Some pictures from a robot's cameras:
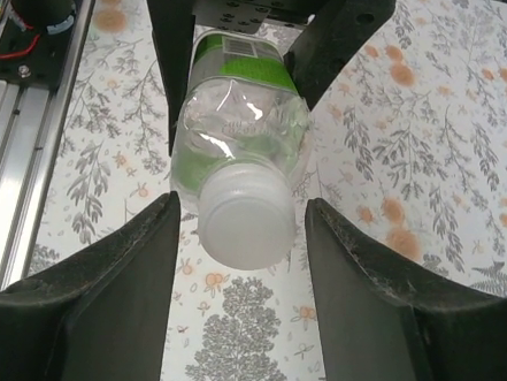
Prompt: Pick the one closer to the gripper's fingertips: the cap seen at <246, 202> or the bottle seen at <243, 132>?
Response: The cap.

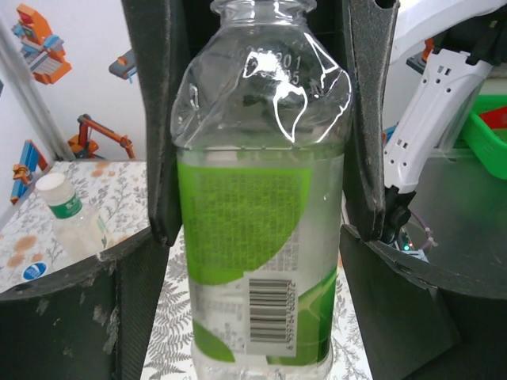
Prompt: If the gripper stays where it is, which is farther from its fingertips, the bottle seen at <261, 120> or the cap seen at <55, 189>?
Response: The cap.

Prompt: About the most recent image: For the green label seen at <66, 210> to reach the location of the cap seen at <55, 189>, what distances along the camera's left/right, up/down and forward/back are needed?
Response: Left 0.1 centimetres, up 2.9 centimetres and back 2.2 centimetres.

